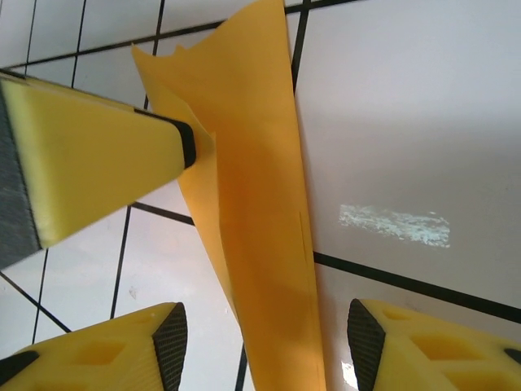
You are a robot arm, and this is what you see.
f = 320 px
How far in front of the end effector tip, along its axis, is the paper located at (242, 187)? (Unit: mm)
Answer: 62 millimetres
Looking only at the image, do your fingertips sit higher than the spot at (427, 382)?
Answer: yes
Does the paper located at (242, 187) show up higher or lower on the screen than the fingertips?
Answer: higher
